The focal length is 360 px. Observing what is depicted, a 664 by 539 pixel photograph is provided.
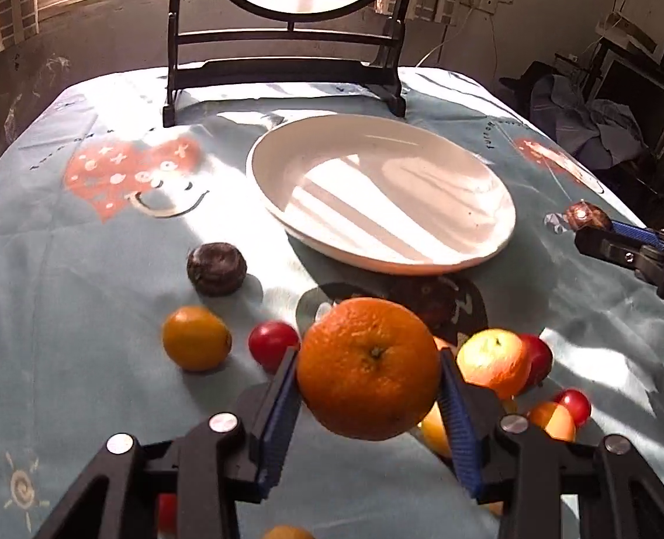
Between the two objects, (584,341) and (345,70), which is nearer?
(584,341)

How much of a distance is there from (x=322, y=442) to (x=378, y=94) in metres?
0.55

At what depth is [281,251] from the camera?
27.9 cm

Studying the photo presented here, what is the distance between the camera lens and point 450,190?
368mm

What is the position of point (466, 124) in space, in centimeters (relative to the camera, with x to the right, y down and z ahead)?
(21.2, -23.5, 51.5)

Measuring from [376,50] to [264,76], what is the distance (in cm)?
77.0

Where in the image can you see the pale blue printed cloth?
(46, 360)

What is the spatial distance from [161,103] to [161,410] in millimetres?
464

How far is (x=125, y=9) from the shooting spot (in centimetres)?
70.9

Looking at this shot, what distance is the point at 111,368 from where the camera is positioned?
19.1 centimetres

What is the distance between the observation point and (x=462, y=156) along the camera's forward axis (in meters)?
0.39

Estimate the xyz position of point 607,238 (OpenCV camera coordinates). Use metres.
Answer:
(0.162, -0.018, 0.167)

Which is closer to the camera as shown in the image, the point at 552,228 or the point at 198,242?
the point at 198,242

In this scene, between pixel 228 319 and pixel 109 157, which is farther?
pixel 109 157

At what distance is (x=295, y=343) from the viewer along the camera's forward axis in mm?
207

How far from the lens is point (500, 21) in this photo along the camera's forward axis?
1044 mm

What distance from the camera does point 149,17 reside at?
0.76 meters

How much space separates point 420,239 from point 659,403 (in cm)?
27.4
